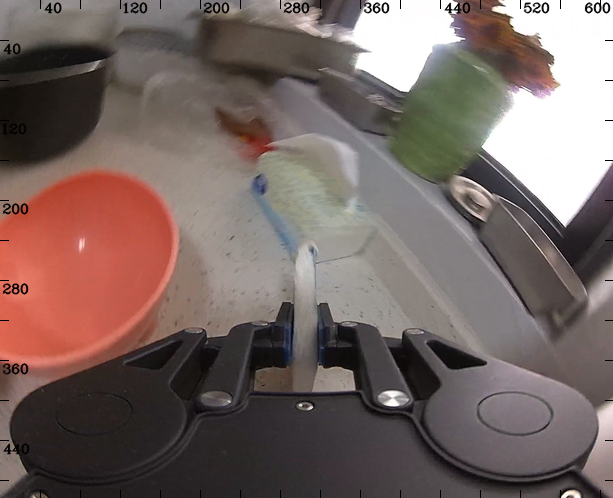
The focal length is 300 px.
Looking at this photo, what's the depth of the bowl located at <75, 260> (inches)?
7.1 in.
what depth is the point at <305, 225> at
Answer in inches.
11.1 in.
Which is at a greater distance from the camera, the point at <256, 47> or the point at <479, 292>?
The point at <256, 47>.
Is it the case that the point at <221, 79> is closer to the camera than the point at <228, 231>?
No.
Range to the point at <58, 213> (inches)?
6.5 in.
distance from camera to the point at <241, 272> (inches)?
10.4 in.
